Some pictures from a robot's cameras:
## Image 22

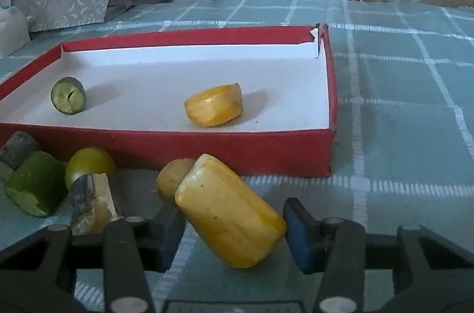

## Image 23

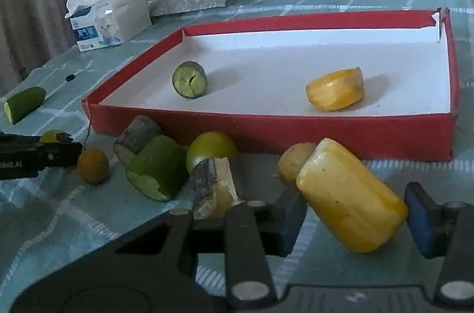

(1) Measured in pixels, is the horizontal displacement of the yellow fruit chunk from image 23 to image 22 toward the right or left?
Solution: Left.
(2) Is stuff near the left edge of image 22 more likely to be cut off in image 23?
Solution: No.
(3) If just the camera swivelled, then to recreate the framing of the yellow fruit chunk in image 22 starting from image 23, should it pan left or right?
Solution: Right.
